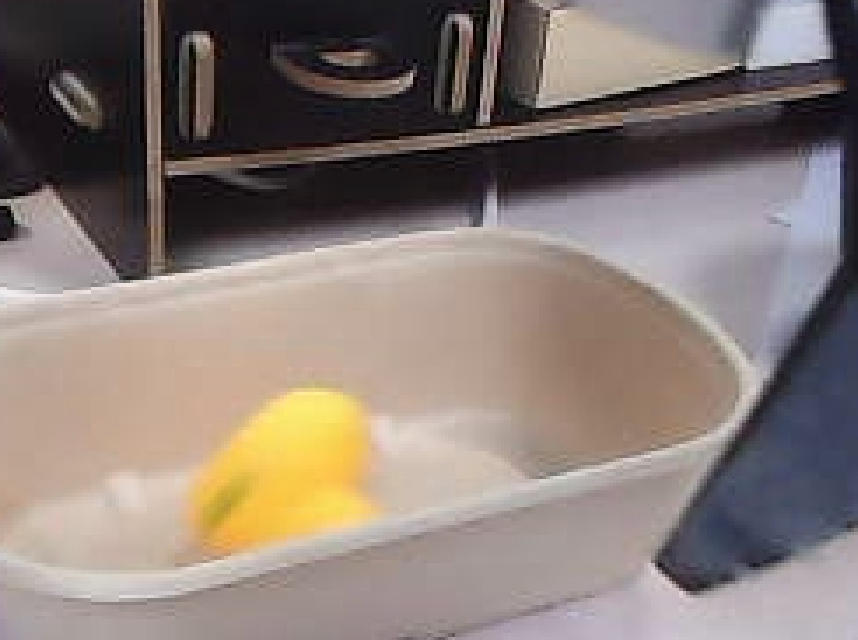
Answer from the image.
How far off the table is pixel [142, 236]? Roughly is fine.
Its height is 2 cm.
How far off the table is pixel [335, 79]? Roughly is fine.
Its height is 7 cm.
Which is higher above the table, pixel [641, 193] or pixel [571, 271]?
It's pixel [571, 271].
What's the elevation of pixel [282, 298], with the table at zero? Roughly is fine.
It's 4 cm up.
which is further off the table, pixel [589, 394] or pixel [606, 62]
It's pixel [606, 62].
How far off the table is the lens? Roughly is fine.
It's 22 cm up.
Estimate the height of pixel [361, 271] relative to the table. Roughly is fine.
Its height is 4 cm.
